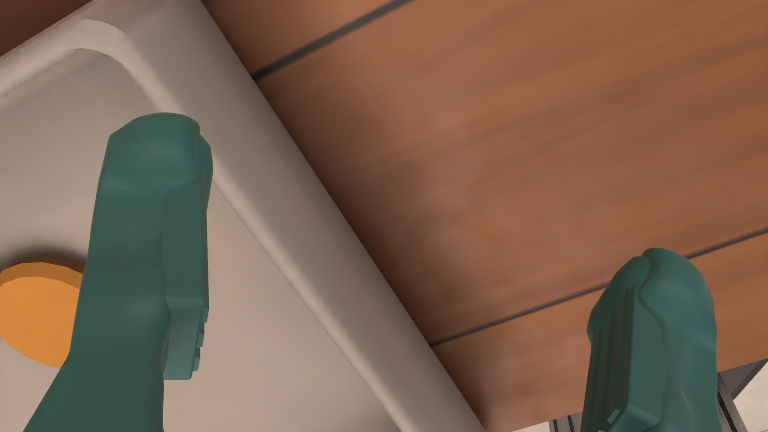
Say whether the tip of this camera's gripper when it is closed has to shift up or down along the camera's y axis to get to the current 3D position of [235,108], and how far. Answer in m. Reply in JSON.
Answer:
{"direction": "up", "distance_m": 0.031}

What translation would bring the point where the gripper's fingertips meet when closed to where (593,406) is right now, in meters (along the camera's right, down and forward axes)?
(0.027, 0.027, -0.018)

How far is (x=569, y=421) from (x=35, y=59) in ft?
2.681

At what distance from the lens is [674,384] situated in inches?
3.83

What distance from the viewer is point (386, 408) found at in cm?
20.3

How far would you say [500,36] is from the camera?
0.189 meters

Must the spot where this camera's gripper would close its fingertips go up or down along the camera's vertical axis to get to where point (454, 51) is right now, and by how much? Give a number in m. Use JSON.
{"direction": "up", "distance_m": 0.049}

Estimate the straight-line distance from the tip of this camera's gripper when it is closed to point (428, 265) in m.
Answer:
0.113

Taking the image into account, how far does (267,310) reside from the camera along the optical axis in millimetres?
242

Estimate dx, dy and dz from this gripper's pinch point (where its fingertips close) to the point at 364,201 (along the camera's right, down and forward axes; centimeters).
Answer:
(-1.2, -0.7, 9.9)

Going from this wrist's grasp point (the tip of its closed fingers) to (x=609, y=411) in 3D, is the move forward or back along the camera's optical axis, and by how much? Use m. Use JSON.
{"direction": "back", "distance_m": 0.028}

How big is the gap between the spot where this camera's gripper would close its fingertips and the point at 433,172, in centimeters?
9.3

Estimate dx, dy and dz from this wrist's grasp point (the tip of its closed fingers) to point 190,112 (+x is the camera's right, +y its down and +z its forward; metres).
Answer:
(-0.050, -0.026, 0.032)

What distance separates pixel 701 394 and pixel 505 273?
0.445ft

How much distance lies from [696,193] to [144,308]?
18.5 cm

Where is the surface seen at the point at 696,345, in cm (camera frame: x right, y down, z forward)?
(4.9, 2.0, 10.7)

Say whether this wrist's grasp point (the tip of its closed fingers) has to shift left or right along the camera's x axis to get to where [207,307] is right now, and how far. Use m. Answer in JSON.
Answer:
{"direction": "left", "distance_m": 0.028}

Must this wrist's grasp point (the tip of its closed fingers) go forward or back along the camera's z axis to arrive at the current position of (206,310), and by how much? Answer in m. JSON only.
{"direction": "back", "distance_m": 0.037}

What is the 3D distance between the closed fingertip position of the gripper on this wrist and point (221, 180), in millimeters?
60

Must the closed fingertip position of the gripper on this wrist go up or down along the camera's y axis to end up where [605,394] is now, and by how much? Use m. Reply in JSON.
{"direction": "down", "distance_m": 0.024}
